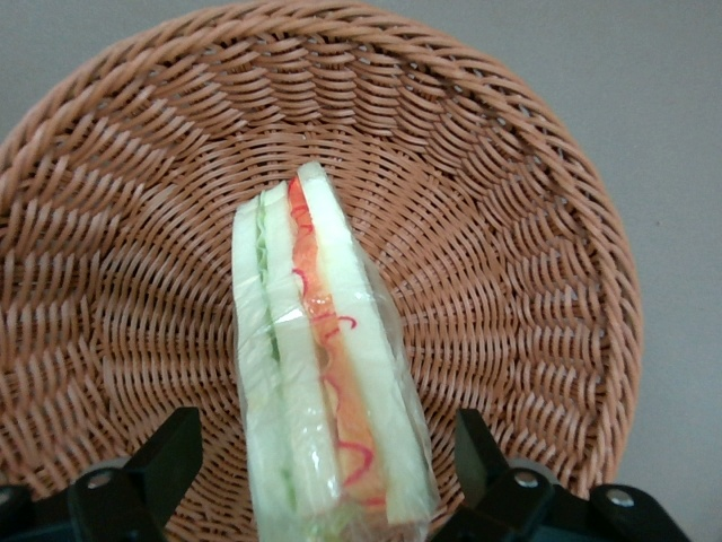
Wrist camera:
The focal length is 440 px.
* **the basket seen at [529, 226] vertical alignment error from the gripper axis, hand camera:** Up by 2.7 inches
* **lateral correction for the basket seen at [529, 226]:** Right
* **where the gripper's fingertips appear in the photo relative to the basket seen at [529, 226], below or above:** Below
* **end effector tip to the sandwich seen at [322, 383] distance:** 1.7 inches
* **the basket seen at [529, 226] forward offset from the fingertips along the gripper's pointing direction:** 2.1 inches
